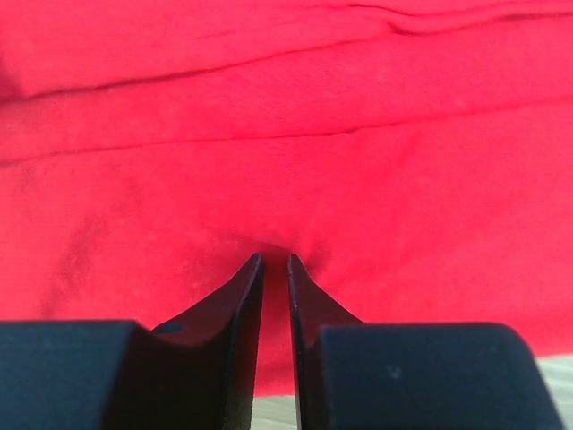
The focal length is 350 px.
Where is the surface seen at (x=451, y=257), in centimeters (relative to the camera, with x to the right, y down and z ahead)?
(7.6, 1.8, 16.2)

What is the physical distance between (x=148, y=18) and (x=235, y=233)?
9.3 centimetres

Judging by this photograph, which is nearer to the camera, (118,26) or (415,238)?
(118,26)

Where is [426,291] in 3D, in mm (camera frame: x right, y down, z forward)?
(66, 35, 167)

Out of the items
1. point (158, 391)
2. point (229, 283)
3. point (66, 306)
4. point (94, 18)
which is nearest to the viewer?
point (158, 391)

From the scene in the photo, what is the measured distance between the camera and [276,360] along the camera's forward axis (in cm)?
17.1

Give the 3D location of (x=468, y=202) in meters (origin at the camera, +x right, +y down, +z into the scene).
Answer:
(0.080, -0.008, 0.155)

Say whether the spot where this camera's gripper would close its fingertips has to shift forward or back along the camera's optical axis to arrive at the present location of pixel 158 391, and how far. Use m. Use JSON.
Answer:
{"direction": "back", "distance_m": 0.105}

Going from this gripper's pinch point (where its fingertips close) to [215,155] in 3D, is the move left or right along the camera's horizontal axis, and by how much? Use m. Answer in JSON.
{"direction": "left", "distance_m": 0.026}

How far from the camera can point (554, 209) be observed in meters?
0.153

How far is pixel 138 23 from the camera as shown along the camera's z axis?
13.4 cm

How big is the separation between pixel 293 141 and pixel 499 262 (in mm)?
107

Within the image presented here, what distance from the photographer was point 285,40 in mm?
138

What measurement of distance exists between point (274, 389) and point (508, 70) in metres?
0.179

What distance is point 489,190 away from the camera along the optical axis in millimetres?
152

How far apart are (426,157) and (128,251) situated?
14.0 cm

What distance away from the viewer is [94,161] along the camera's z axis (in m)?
0.148

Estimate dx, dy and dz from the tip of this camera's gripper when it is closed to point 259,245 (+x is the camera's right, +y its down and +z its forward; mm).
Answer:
(-7, -7, 12)

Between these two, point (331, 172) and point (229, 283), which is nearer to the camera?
point (229, 283)

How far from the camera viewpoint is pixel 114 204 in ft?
0.492

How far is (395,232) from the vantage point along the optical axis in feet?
0.537

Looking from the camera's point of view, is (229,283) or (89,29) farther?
(89,29)

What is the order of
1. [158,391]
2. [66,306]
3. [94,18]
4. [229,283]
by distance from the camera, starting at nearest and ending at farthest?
[158,391]
[229,283]
[94,18]
[66,306]

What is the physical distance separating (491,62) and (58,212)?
191 millimetres

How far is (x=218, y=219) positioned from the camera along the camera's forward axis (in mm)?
157

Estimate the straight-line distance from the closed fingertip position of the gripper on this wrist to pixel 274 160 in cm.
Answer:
4.5

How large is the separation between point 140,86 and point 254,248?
0.275ft
